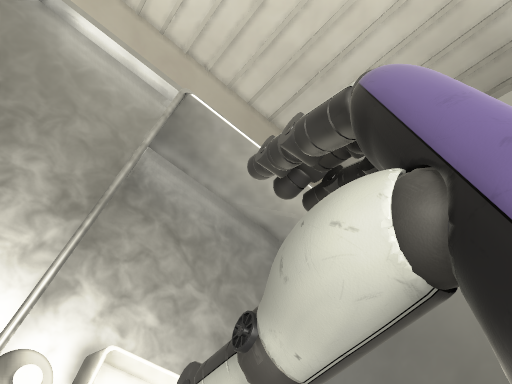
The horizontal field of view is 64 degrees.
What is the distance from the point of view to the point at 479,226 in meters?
0.102

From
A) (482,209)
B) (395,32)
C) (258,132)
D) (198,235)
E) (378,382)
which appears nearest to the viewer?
(482,209)

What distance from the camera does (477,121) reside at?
4.85 inches

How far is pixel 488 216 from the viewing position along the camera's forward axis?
0.100 m

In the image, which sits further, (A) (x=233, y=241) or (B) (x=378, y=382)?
(A) (x=233, y=241)

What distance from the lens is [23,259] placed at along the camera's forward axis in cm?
79.3

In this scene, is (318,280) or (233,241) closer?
(318,280)

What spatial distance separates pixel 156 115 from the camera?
1.118 metres

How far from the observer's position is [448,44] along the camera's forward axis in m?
2.035

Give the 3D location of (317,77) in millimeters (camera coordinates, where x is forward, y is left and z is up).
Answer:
(2377, -355, 660)

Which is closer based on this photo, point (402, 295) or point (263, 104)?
point (402, 295)

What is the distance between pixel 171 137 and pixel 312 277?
0.916m

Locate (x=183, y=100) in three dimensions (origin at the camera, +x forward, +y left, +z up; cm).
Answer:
(90.8, 16.0, 20.2)

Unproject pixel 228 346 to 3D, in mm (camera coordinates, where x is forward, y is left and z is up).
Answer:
(181, 12, -68)

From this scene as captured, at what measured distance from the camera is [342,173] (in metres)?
0.330

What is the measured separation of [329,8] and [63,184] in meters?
1.692

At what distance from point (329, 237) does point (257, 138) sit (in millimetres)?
2487

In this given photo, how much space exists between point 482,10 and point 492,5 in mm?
42

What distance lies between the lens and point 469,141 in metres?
0.119

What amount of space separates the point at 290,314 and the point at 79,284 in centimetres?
79.4

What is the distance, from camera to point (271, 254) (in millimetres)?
1149

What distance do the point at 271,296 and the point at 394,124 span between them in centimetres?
7.9

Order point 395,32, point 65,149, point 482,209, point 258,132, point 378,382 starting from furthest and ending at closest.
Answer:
point 258,132
point 395,32
point 65,149
point 378,382
point 482,209
